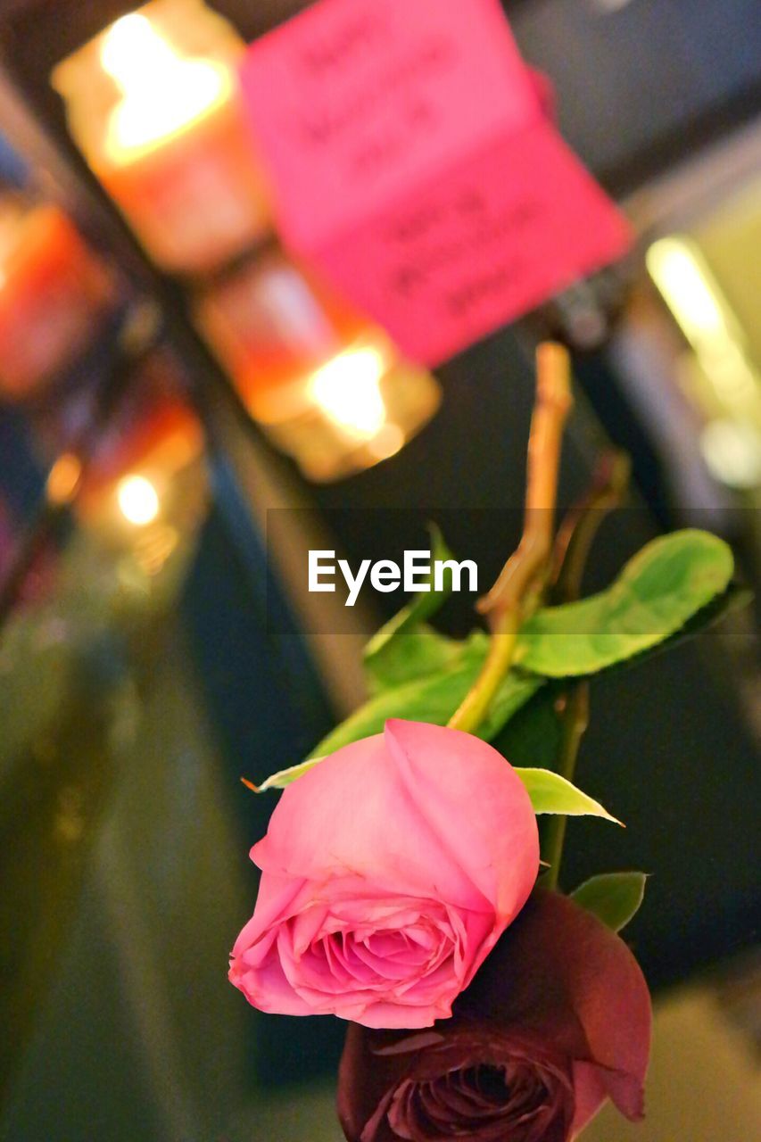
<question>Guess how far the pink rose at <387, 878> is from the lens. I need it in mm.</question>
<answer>192</answer>
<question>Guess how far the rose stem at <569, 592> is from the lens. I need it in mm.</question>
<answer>298</answer>
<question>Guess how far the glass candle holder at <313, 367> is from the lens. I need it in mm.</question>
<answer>407</answer>
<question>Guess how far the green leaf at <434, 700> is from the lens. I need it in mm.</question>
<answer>254</answer>
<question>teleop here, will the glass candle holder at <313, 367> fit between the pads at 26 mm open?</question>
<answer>no</answer>
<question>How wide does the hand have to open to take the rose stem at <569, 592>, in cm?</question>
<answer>0.6</answer>
